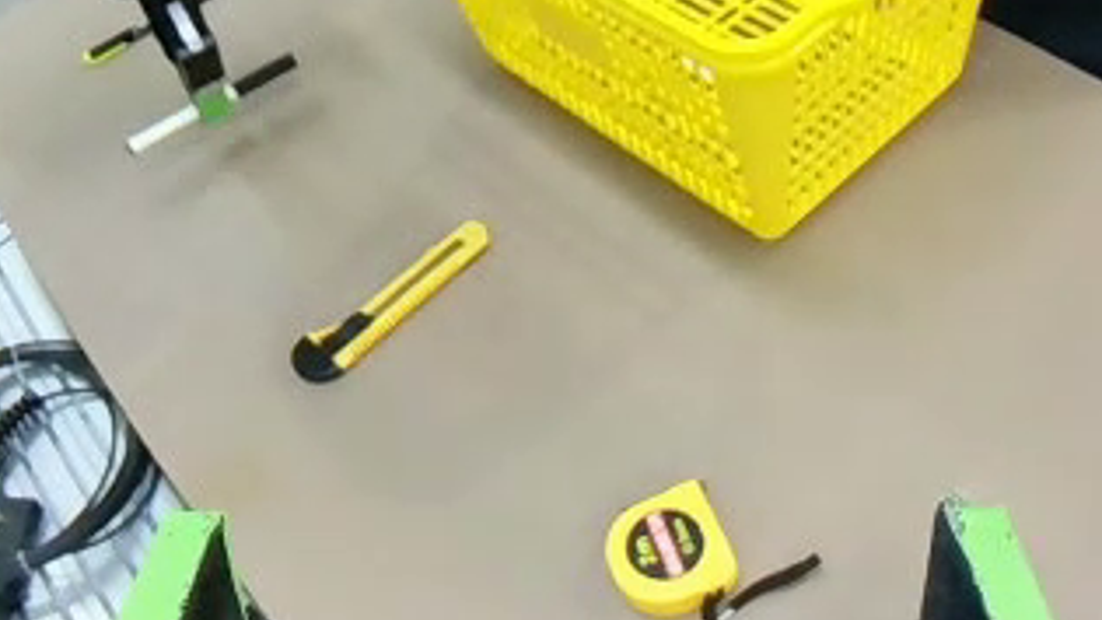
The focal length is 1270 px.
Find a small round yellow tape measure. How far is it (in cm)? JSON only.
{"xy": [666, 555], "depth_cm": 60.0}
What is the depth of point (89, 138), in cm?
93.6
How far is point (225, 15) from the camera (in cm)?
101.1
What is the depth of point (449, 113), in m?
0.875
